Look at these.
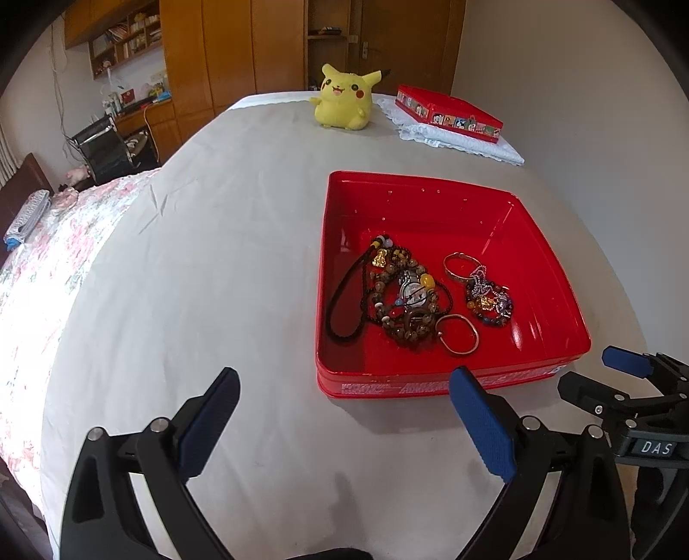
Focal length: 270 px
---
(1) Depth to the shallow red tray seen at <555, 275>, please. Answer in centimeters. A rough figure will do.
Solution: 22
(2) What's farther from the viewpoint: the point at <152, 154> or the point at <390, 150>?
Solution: point at <152, 154>
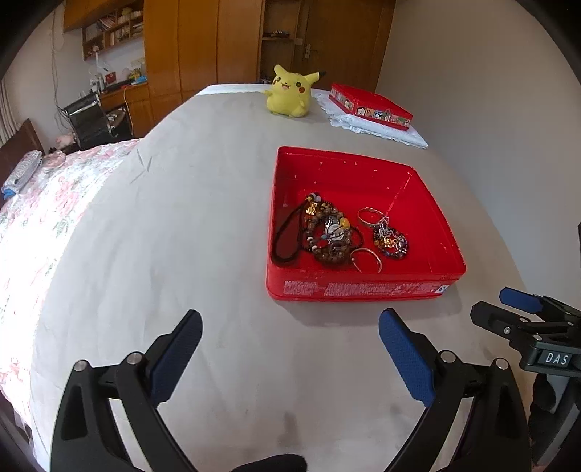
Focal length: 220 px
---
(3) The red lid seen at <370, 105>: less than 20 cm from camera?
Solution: no
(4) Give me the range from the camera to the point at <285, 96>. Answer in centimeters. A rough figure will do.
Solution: 51
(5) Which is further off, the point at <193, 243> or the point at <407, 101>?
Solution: point at <407, 101>
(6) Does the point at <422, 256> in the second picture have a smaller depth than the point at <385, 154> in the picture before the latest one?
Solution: yes
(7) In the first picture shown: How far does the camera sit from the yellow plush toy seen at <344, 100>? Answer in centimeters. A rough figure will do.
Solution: 44
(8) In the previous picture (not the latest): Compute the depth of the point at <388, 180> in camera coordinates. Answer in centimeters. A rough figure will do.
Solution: 29
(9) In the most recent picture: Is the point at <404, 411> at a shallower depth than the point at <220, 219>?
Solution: yes
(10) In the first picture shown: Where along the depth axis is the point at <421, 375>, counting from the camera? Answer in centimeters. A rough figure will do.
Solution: 15
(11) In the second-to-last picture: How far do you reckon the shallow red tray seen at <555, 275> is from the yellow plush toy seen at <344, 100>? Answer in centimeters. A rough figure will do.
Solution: 50
